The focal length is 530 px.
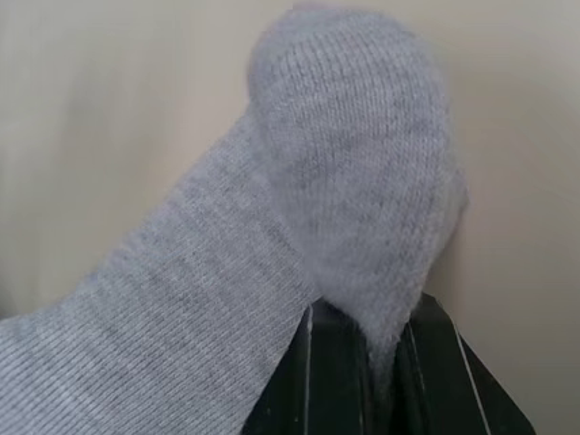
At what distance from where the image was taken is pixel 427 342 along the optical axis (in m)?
0.068

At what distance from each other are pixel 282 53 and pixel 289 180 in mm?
21

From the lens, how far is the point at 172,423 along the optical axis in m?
0.093

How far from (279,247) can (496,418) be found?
0.161 feet

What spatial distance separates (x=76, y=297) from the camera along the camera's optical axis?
0.105 meters

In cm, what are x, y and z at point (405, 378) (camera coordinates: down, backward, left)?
(2.0, -6.5, -1.4)

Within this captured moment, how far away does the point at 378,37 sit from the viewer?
3.37 inches

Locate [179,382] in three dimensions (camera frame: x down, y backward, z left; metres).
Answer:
(0.029, -0.094, 0.019)

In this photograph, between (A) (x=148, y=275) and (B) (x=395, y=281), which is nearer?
(B) (x=395, y=281)

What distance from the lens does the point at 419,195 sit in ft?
0.249

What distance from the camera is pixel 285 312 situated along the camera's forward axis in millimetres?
94

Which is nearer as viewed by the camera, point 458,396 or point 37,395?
point 458,396

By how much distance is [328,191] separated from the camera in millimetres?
81

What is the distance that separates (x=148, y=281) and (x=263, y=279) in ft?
0.072

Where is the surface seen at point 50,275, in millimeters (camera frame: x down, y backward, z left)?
(19, -181, 79)

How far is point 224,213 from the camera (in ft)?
0.339

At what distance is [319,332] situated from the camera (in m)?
0.069

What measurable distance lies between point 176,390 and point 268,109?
0.051 m

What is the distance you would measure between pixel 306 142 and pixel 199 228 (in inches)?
1.24
